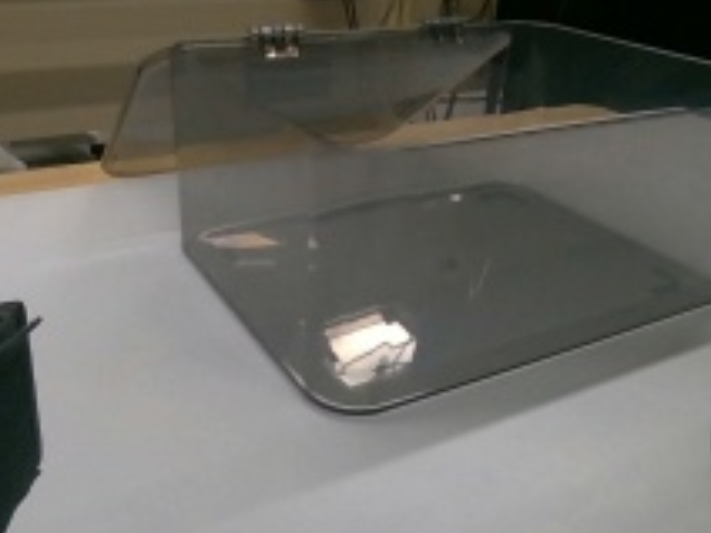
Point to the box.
(457, 219)

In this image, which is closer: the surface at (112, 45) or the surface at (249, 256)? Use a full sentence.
Between the surface at (112, 45) and the surface at (249, 256), the one that comes first in depth is the surface at (249, 256).

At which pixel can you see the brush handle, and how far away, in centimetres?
I don't see the brush handle anywhere in the frame.

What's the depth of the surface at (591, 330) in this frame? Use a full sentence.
The estimated depth of the surface at (591, 330) from the camera is 30.8 centimetres.

